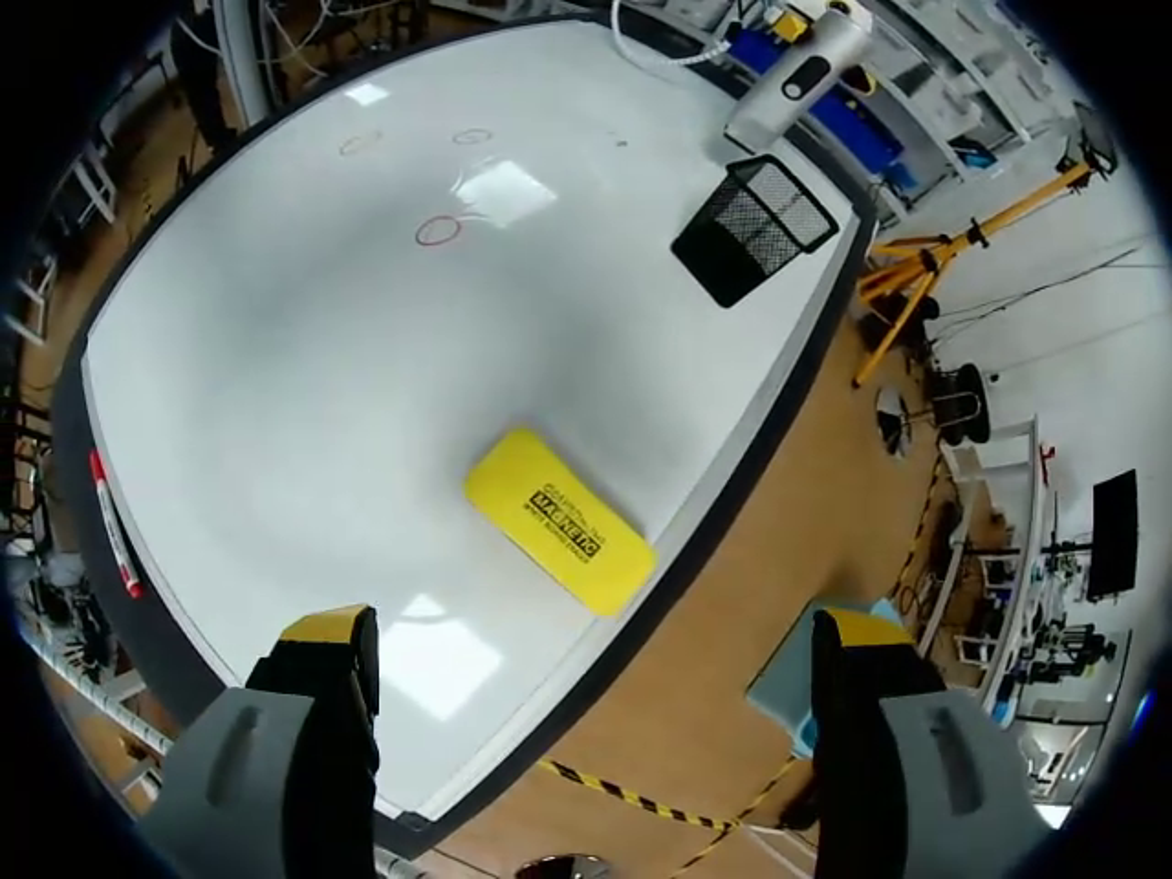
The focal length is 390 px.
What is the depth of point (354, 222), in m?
0.212
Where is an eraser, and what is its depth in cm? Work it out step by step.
Pixel: (559, 522)
Edge pixels: (486, 452), (634, 594)
Apparent size = √((634 − 486)² + (594 − 452)²) = 205 px
Real size ≈ 11.0 cm
Distance = focal length × real size ÷ apparent size = 390 × 11.0 ÷ 205 = 20.9 cm
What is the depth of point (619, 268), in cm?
26.3
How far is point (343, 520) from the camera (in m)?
0.187
